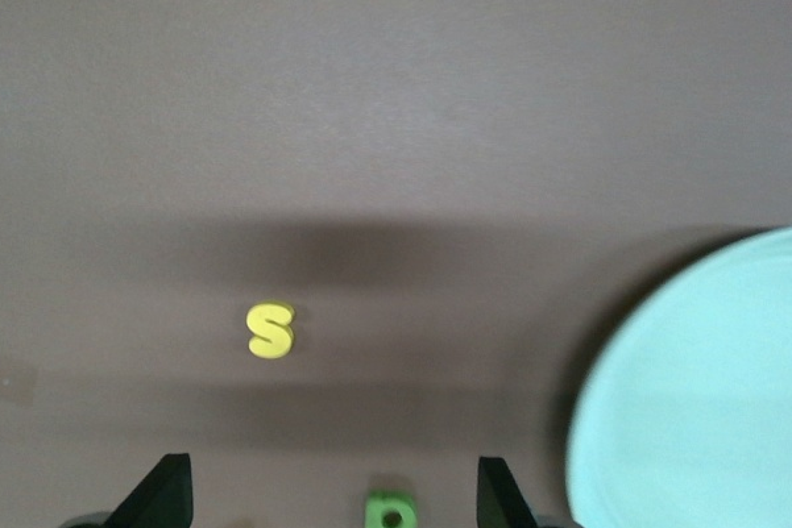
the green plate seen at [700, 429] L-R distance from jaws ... 6 inches right
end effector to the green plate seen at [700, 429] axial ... 3 inches
